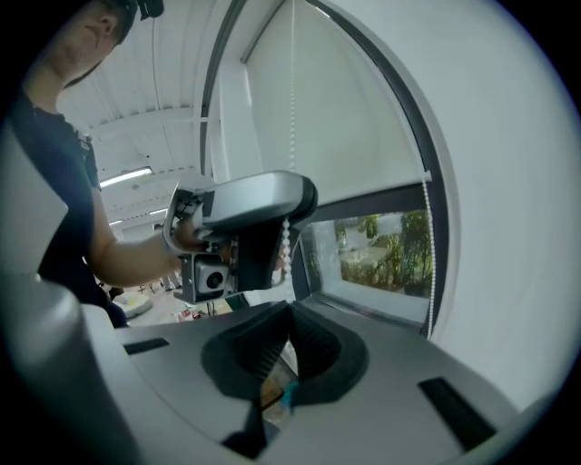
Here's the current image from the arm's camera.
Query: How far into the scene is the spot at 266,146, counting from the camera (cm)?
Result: Maybe 72.1 centimetres.
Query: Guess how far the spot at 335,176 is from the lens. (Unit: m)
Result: The camera is 0.441 metres from the spot at 335,176.
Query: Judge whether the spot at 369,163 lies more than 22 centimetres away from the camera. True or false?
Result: true
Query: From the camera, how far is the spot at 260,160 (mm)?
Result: About 781 millimetres.
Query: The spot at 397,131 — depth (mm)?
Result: It's about 248 millimetres away.
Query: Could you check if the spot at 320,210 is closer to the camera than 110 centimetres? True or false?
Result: true
